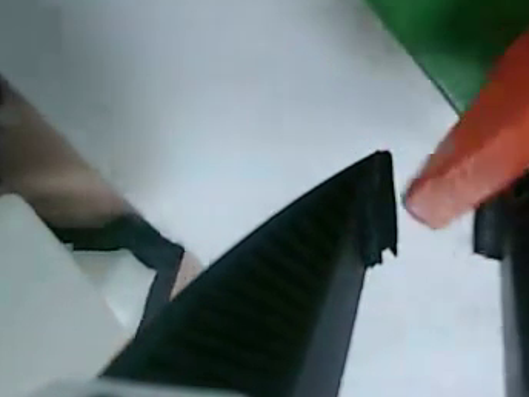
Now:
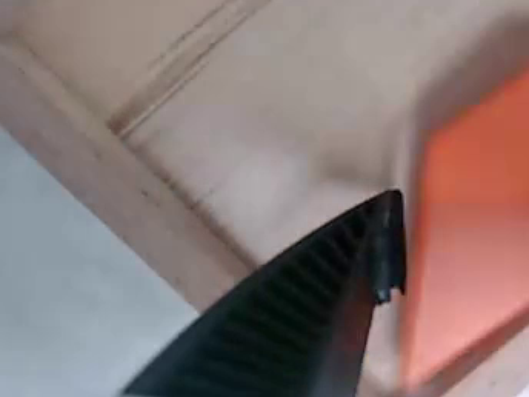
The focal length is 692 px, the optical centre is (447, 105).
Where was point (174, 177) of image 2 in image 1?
out of view
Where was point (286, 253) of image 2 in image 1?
on the gripper
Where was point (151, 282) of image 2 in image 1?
out of view
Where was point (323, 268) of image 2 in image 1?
on the gripper
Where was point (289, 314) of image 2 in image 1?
on the gripper
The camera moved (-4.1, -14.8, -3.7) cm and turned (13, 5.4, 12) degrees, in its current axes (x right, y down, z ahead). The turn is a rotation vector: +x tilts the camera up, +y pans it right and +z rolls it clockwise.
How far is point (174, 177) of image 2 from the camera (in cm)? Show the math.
Same point in image 1: out of view, so can't triangulate
Estimated depth ≈ 13.0 cm
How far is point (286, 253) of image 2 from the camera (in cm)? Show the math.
Same point in image 1: it moves with the camera, so can't triangulate
Estimated depth ≈ 10.5 cm
